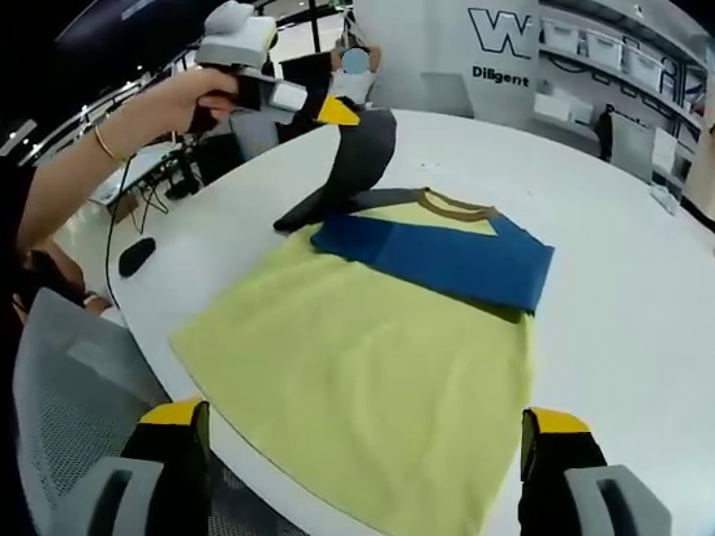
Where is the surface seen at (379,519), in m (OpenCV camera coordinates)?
(0.016, 0.181, 0.135)

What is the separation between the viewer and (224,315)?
294mm

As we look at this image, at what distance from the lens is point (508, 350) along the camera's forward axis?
0.226 meters

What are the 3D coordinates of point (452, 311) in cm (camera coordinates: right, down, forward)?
(9.8, 4.4, 26.8)

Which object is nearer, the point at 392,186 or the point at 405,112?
the point at 392,186

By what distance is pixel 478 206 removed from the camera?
40.4 centimetres

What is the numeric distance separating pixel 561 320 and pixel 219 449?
0.372m

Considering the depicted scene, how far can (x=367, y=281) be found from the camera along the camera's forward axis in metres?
0.308

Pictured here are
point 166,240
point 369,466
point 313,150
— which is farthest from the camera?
point 313,150

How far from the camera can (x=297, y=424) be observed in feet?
0.652

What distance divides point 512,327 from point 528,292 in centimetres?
4.3

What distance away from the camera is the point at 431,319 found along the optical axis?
0.864 feet

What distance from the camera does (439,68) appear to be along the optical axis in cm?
198.2

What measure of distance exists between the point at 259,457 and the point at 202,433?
142mm

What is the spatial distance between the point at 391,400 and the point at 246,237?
1.079ft

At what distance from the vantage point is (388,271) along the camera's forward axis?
31.3 cm

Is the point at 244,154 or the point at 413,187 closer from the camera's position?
the point at 413,187

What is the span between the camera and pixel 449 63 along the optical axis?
75.34 inches

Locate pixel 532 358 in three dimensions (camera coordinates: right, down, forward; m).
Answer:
(0.165, 0.083, 0.211)

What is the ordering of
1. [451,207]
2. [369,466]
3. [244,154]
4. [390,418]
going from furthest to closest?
[244,154] > [451,207] > [390,418] > [369,466]

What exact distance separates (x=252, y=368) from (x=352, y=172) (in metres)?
0.242

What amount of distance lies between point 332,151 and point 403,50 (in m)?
2.123

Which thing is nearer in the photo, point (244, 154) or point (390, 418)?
point (390, 418)
